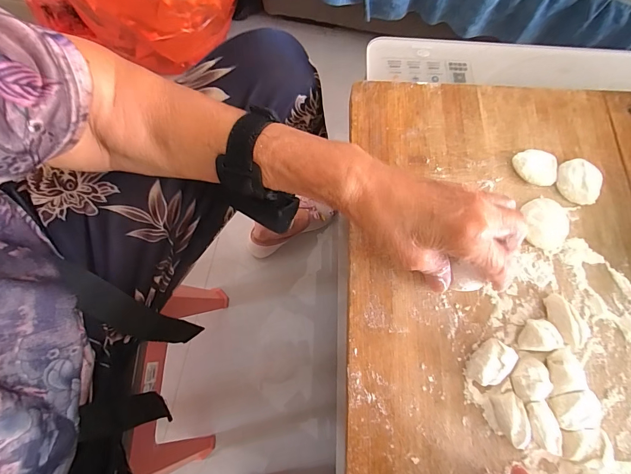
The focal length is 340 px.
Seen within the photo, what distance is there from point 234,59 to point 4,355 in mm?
279

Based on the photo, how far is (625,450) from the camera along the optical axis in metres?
0.249

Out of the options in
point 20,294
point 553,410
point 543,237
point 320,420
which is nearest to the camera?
point 20,294

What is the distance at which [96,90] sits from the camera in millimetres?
228

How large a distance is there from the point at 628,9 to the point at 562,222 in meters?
0.674

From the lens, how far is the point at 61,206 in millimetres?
313

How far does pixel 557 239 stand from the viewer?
29.1cm

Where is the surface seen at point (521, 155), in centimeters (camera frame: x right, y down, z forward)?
(18.8, -7.5, 31.1)

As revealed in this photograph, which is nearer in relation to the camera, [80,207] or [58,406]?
[58,406]

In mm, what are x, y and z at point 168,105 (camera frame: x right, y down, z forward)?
(-106, -95, 246)

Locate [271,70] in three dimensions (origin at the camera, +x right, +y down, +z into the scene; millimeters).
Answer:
(-41, -155, 318)

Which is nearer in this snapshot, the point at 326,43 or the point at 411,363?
the point at 411,363

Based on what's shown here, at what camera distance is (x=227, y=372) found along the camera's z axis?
698 millimetres

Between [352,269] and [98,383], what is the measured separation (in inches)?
9.99

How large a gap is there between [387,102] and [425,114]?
0.127 ft

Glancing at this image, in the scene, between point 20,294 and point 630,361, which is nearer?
point 20,294

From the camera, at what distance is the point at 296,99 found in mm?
337

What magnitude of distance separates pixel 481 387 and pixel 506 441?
0.126 feet

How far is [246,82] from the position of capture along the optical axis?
31.6 cm

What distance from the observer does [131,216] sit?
0.324 metres

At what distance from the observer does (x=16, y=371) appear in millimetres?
199

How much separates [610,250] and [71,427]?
1.440 ft

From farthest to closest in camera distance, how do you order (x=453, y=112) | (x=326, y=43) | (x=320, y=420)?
(x=326, y=43), (x=320, y=420), (x=453, y=112)
